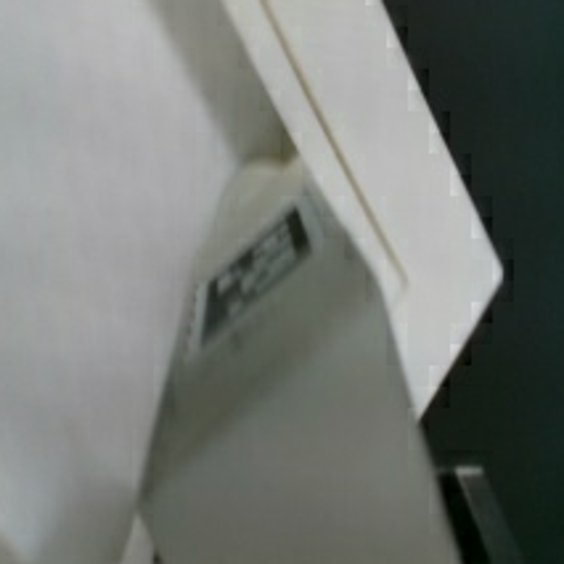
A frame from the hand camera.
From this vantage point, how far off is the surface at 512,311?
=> It's 15 centimetres away.
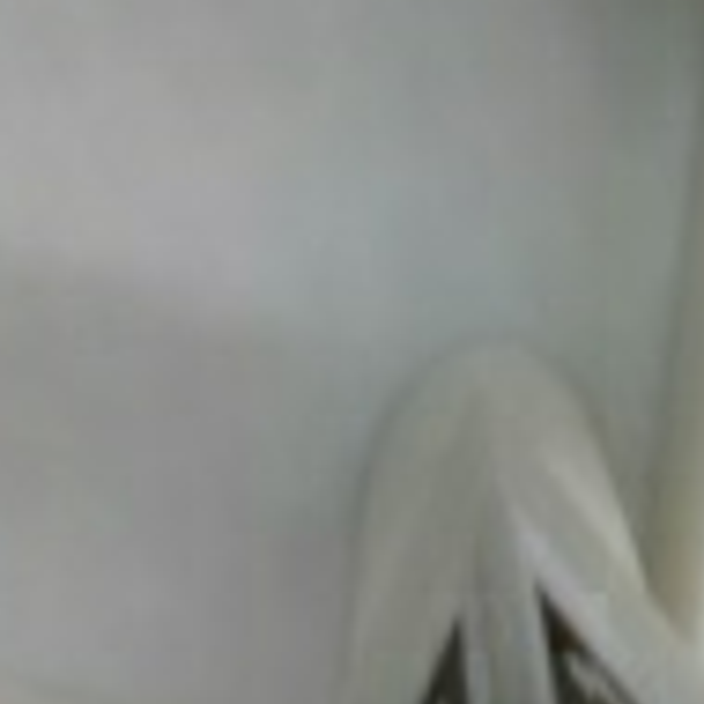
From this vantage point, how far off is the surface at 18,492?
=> It's 15 centimetres away.
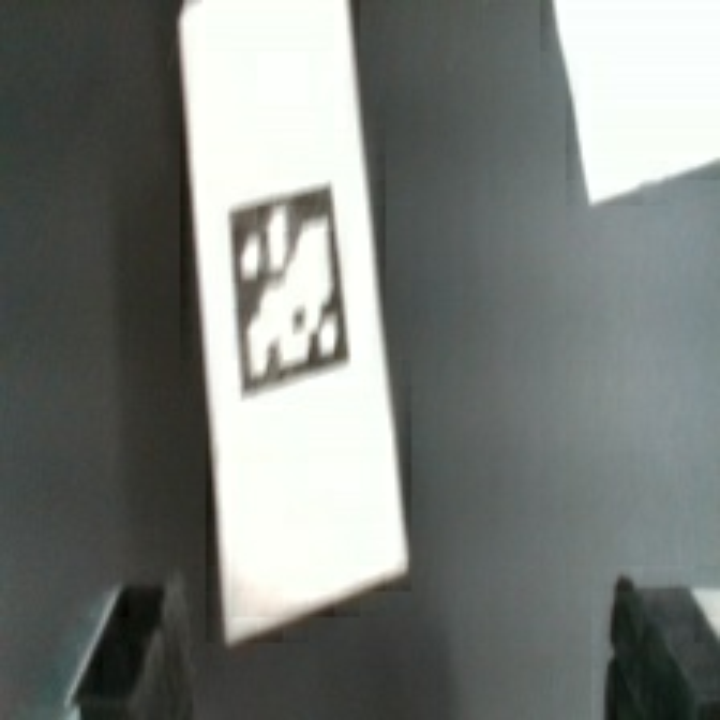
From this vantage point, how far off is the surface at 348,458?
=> It's 8 centimetres away.
